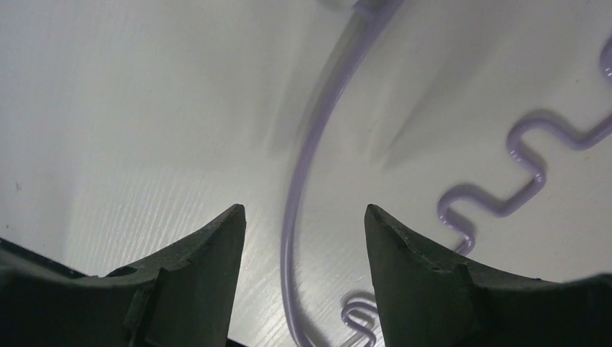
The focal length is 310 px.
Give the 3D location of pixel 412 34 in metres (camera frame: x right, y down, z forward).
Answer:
(0.045, -0.060, 0.134)

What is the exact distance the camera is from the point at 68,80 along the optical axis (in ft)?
0.514

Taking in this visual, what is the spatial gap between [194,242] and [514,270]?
183mm

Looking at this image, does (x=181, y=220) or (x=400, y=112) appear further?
(x=181, y=220)

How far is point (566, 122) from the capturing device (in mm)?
143

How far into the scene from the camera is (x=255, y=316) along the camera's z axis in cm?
22.1

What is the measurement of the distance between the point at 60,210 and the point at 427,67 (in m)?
0.229

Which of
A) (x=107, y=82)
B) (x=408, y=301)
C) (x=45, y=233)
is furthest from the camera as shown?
(x=45, y=233)

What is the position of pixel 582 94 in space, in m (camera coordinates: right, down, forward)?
(0.122, -0.035, 0.138)

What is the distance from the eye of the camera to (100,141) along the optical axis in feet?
0.558

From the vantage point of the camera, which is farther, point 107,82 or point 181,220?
point 181,220

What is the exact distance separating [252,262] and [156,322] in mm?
140

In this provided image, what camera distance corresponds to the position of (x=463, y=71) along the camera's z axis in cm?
13.8

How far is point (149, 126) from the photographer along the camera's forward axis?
0.164 m

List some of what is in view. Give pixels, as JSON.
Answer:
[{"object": "purple hanger", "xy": [287, 253]}]

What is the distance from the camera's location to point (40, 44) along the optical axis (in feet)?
0.491

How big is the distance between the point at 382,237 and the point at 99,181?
16.7 cm

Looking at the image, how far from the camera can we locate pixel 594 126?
0.143 metres
